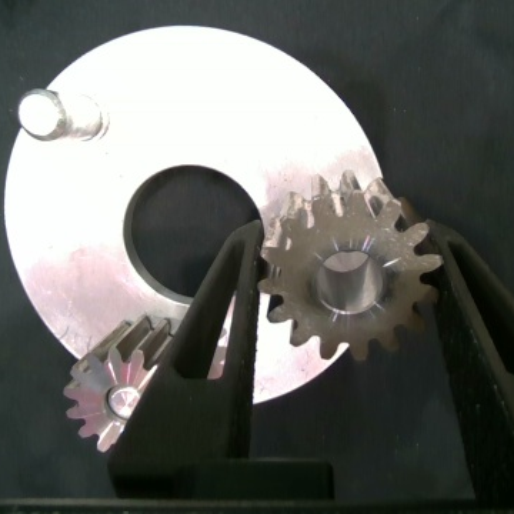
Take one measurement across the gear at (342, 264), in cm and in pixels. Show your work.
Physical span ≈ 3.7 cm
Opposite edges: (268, 232), (423, 299)
Apparent span = sqrt((423 - 268)^2 + (299 - 232)^2) = 169 px
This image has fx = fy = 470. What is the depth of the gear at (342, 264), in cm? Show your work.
Distance = focal length * physical span / apparent span = 470 * 3.7 / 169 = 10.3 cm
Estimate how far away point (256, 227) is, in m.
0.118
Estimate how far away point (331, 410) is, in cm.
18.8
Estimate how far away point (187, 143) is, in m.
0.160
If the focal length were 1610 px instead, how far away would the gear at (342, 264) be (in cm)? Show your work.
Distance = focal length * physical span / apparent span = 1610 * 3.7 / 169 = 35.2 cm
